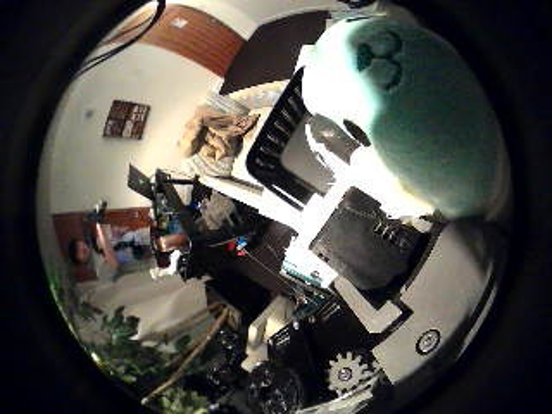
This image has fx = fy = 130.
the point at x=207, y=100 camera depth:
716 millimeters.
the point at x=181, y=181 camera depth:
1105 millimeters.
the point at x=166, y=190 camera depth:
824 millimeters.
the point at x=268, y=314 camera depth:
912 millimeters.
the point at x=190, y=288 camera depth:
1740 millimeters.
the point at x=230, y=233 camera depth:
841 millimeters.
